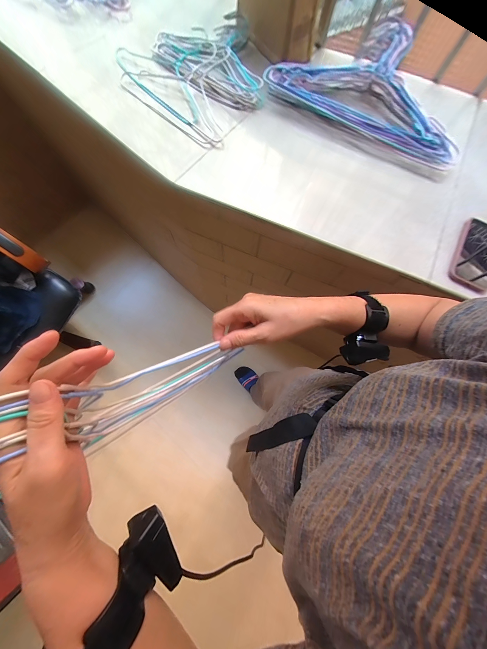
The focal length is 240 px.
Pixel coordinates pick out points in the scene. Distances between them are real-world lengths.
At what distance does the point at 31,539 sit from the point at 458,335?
43.2 centimetres

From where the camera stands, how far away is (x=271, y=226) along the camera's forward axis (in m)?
0.493

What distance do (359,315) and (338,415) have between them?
134 millimetres

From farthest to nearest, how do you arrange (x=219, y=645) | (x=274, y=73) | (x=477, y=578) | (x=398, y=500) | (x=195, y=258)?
1. (x=219, y=645)
2. (x=195, y=258)
3. (x=274, y=73)
4. (x=398, y=500)
5. (x=477, y=578)

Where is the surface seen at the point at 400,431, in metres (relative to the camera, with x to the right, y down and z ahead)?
(0.149, 0.101, 0.235)

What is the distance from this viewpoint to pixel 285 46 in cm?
49.1

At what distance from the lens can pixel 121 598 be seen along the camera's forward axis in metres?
0.201

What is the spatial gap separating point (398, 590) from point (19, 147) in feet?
5.163

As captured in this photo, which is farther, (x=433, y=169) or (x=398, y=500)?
(x=433, y=169)

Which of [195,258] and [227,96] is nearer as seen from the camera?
[227,96]

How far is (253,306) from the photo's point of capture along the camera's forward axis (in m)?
0.300

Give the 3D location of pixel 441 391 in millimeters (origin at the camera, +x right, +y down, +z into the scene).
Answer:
(182, 61, 229)

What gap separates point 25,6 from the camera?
580mm

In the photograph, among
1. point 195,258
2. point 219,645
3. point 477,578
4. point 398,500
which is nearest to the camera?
point 477,578

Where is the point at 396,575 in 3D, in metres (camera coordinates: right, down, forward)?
(0.099, 0.163, 0.163)

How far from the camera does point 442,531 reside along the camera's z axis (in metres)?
0.167

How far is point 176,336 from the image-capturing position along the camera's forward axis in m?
1.246

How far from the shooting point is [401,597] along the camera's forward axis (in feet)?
0.507

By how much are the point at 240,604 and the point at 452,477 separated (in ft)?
4.513

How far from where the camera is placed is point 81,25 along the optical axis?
56.5 centimetres

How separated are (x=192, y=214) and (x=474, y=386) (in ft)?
1.850

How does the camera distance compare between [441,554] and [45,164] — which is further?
[45,164]

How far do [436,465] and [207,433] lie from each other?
47.58 inches
